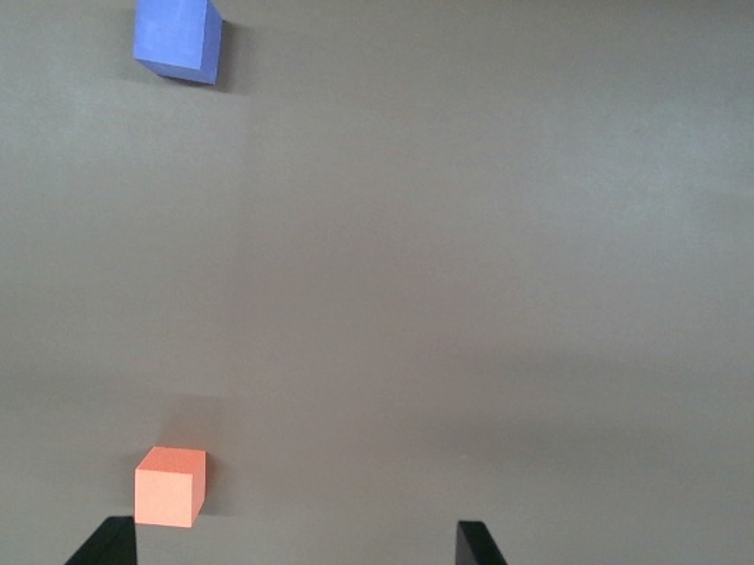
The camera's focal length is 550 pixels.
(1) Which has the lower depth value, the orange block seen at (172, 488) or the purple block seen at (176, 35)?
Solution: the purple block
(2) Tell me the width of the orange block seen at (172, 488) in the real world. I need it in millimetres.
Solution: 75 mm
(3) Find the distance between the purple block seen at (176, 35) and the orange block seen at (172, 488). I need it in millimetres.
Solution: 430 mm
